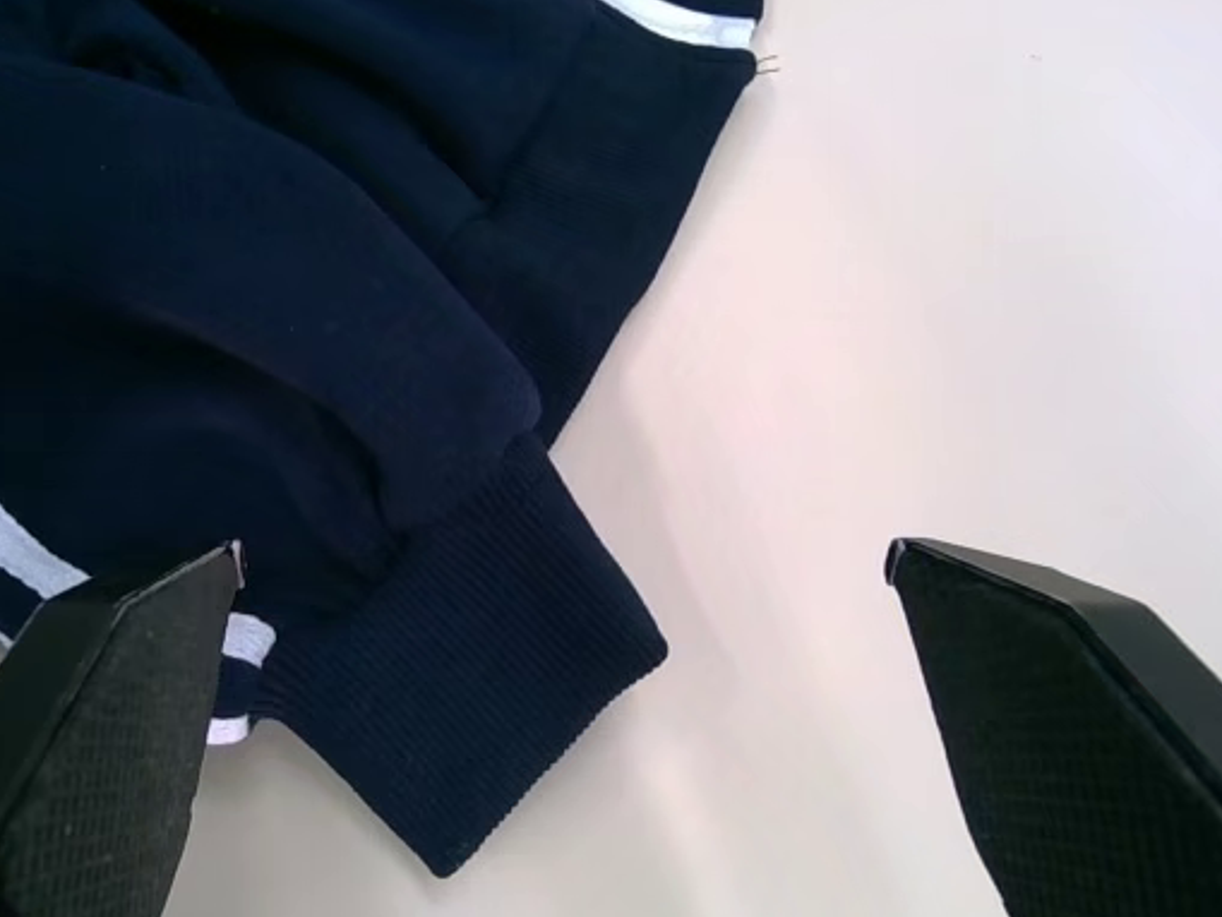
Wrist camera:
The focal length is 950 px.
How far is the ribbed cuff seen at (442,694) from me, looking through this camera? I need it in cm. -> about 14.8cm
Jaw opening for the ribbed cuff seen at (442,694)? I need it in cm. -> about 3.8cm
What's your best estimate of how long the ribbed cuff seen at (442,694) is? I need it in cm. -> about 5.4cm
